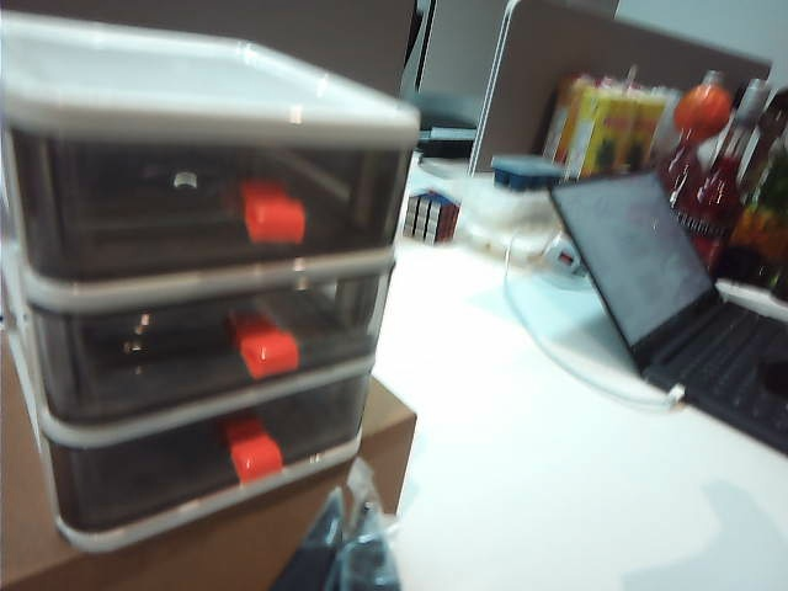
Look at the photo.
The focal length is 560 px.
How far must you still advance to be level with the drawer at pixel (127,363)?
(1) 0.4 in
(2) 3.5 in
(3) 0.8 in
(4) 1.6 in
(2)

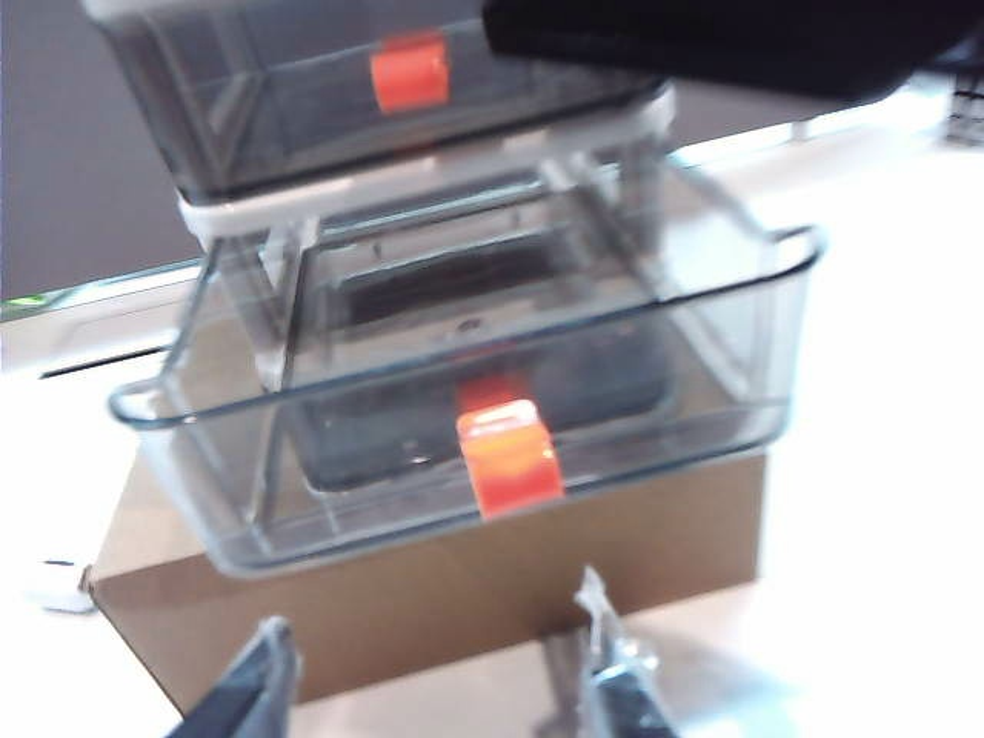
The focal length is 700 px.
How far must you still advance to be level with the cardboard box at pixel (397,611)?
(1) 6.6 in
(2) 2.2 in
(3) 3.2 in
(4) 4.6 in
(4)

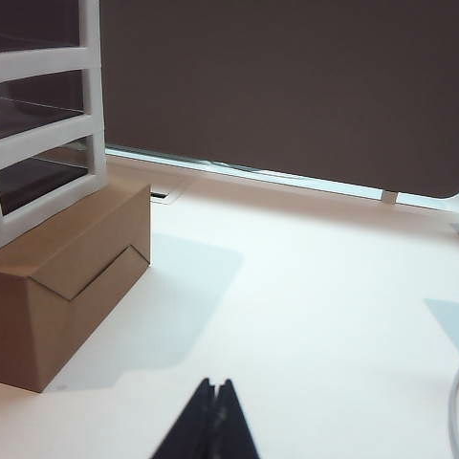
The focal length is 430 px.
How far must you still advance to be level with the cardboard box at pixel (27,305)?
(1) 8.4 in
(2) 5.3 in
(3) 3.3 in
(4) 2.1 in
(2)

